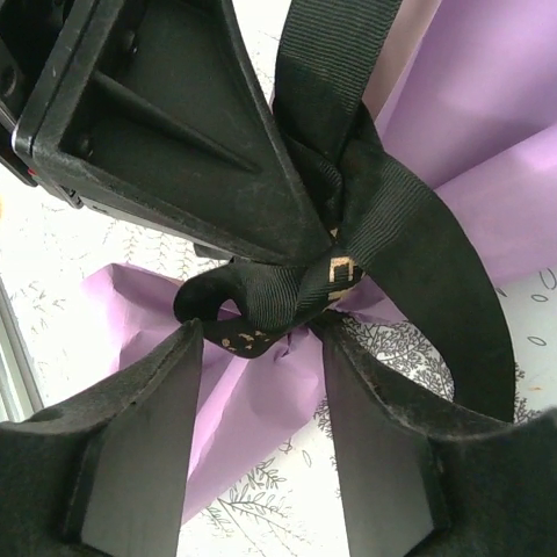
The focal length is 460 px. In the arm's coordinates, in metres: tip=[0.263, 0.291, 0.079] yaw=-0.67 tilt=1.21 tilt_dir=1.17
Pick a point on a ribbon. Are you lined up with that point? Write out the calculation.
Ribbon: at (294, 290)
Where the gripper would land, going straight down: (261, 335)
Offset right in the picture ≈ 0.016 m
Offset up in the picture ≈ 0.012 m
Picture right, in the arm's axes = (cos(yaw), sin(yaw)) = (cos(-0.67), sin(-0.67)) = (0.784, -0.621)
Picture up, in the arm's axes = (-sin(yaw), cos(yaw)) = (0.621, 0.784)
Move = offset right * picture right + offset up * picture up = 0.016 * (0.784, -0.621) + 0.012 * (0.621, 0.784) = (0.020, -0.001) m
Goal = tip + move = (0.263, 0.291) + (0.020, -0.001) = (0.283, 0.290) m
Distance to move = sqrt(0.020^2 + (-0.001)^2) = 0.02002 m
Lined up (within 0.02 m)? 0.02002 >= 0.02, so no
